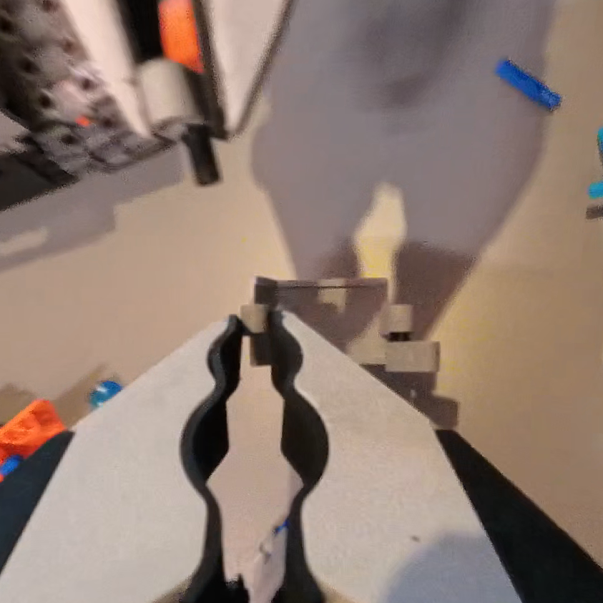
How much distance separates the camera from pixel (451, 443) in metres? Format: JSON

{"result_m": 0.092}

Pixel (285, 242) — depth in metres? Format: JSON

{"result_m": 0.221}

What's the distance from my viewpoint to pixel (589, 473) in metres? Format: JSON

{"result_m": 0.179}

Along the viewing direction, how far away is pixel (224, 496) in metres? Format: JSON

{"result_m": 0.201}

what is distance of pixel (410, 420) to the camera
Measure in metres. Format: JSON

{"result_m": 0.096}

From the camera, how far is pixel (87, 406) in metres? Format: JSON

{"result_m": 0.221}

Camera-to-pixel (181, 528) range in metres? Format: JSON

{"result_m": 0.073}

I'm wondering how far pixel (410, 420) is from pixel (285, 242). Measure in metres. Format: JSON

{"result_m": 0.133}

